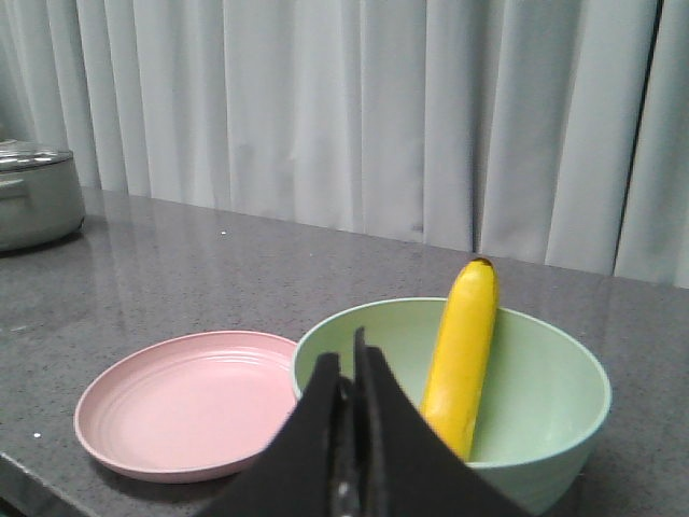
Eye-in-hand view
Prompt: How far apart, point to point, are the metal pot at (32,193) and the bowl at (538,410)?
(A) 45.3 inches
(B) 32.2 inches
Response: B

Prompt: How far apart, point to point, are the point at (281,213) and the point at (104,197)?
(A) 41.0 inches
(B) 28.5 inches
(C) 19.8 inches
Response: C

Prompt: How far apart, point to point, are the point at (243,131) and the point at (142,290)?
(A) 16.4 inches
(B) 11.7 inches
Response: A

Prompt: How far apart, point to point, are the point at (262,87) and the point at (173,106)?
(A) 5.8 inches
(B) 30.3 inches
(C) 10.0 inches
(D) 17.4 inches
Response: C

